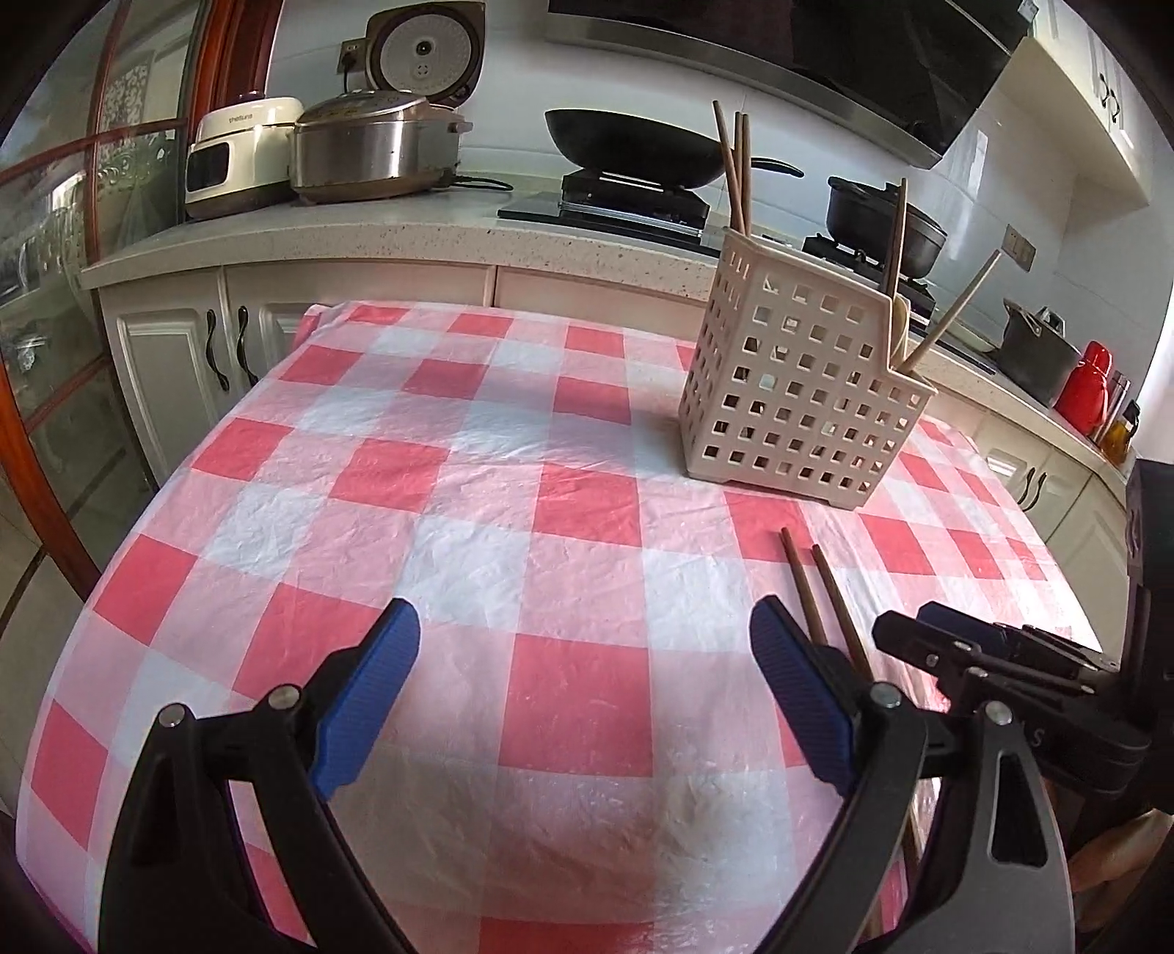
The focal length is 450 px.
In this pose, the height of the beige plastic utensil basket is 5.5 in.
